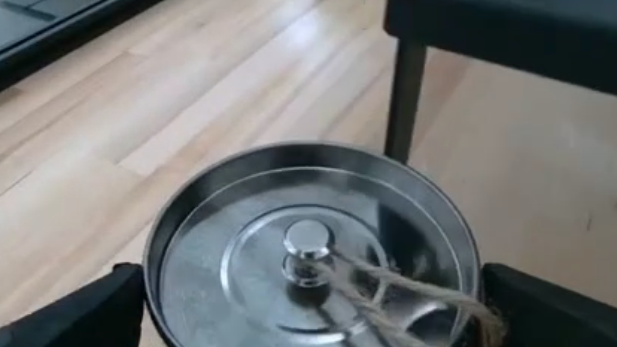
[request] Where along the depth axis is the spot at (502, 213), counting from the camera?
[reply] 24.4 cm
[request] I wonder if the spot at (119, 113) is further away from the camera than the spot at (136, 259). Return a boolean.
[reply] true
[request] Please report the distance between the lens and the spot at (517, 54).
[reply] 9.8 cm
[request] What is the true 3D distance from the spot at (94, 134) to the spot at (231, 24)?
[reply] 16.7 cm
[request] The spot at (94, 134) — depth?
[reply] 29.3 cm
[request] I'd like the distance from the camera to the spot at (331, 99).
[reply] 32.1 cm
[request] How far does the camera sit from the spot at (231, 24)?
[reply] 40.8 cm
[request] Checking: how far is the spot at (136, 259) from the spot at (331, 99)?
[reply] 16.5 cm
